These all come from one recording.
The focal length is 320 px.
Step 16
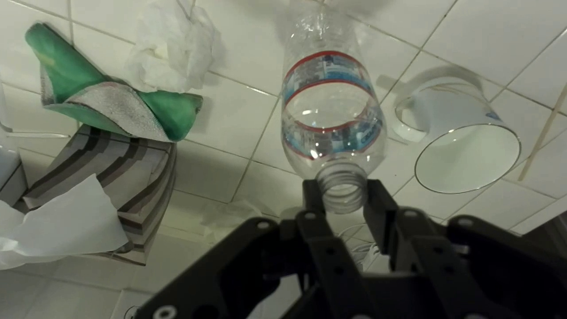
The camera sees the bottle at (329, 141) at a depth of 18.1 cm.
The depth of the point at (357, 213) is 54.0 cm.
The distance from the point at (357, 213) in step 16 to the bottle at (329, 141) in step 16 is 38.4 cm.
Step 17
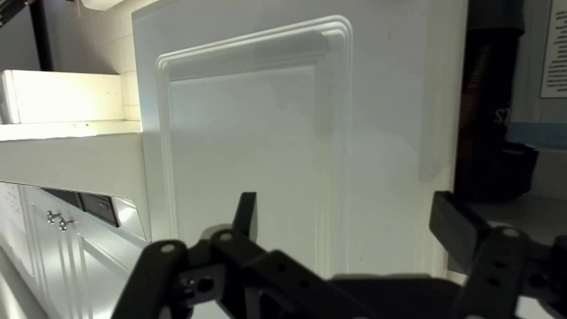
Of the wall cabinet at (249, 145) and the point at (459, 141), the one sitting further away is the point at (459, 141).
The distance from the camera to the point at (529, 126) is 26.6 cm.
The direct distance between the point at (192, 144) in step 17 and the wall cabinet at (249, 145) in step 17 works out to 8.8 cm.
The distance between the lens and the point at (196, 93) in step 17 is 32.2 cm.
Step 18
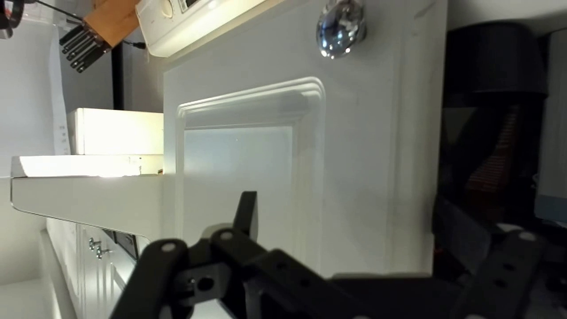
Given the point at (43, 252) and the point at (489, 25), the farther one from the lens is the point at (43, 252).
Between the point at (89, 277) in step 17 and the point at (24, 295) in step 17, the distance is 78.3 cm.
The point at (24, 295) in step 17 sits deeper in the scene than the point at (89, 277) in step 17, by 51.1 cm.
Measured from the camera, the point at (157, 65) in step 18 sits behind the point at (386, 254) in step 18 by 118.8 cm.
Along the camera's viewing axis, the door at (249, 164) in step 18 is 26.4 cm out.
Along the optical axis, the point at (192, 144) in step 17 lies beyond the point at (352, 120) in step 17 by 13.0 cm.
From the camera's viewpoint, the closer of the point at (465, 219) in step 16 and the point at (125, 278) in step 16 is the point at (465, 219) in step 16.
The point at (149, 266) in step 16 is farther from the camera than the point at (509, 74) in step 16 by 21.7 cm.
